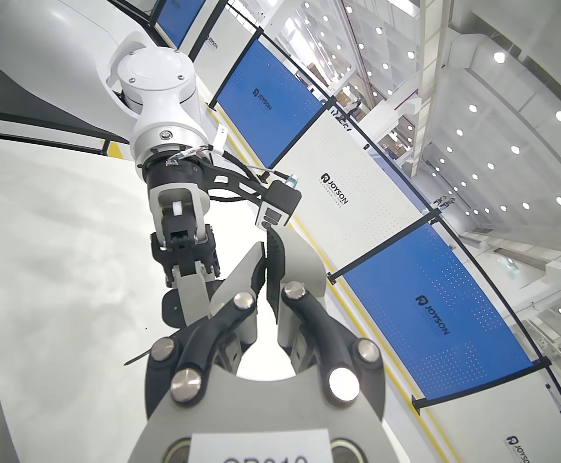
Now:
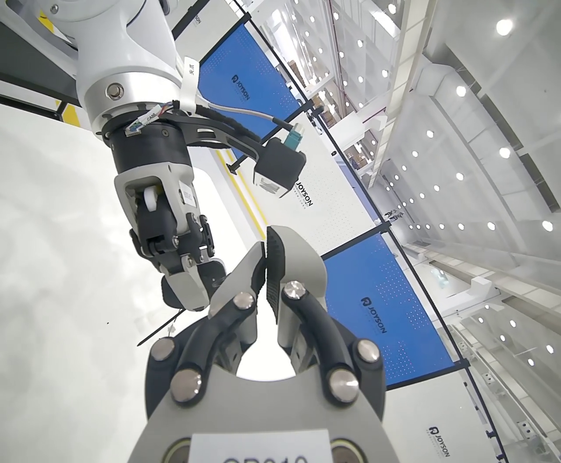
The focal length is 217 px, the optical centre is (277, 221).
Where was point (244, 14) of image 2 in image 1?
[257, 29]
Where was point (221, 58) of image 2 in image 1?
[240, 75]
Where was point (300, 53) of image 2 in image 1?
[318, 54]
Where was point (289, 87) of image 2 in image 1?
[311, 89]
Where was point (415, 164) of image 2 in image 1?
[461, 144]
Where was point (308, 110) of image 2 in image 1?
[332, 107]
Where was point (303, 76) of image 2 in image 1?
[324, 76]
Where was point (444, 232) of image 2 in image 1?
[507, 214]
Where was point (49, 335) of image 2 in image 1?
[97, 342]
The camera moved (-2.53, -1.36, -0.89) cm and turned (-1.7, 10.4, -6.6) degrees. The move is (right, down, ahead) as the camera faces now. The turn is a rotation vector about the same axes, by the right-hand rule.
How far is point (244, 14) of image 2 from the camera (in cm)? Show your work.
Same point in image 1: (257, 29)
Lens distortion: too large to triangulate
Depth by eye ≈ 156.3 cm
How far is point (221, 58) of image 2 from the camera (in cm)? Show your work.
Same point in image 1: (240, 75)
Lens distortion: small
Without the rotation = (240, 75) rotated by (1.7, -10.4, 6.6) degrees = (215, 53)
Parallax in x = 215 - 221 = -6 px, too small to triangulate
Depth by eye ≈ 166.7 cm
